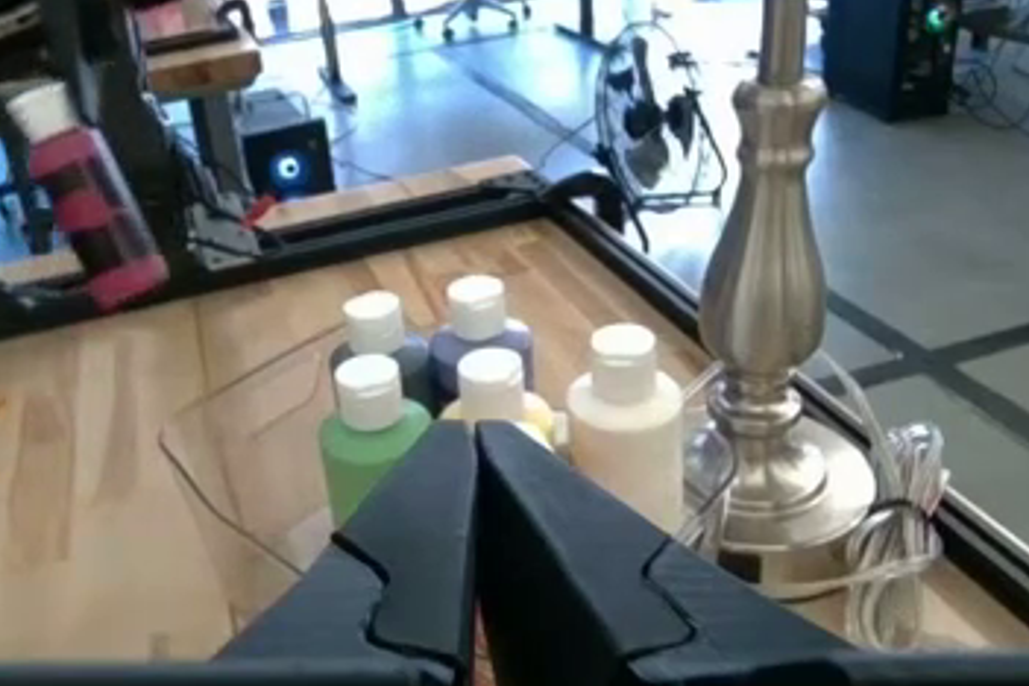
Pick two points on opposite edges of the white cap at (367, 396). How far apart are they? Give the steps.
True size ≈ 3.0 cm
Opposite edges: (367, 356), (367, 429)
Apparent size = 429 − 356 = 73 px
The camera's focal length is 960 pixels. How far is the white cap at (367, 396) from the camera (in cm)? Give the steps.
Distance = focal length × true size / apparent size = 960 × 3.0 / 73 = 39.5 cm
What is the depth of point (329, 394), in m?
0.70
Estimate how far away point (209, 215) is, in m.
0.89
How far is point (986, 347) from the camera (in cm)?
206.3
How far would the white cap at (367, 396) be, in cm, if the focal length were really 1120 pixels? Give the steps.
Distance = focal length × true size / apparent size = 1120 × 3.0 / 73 = 46.0 cm
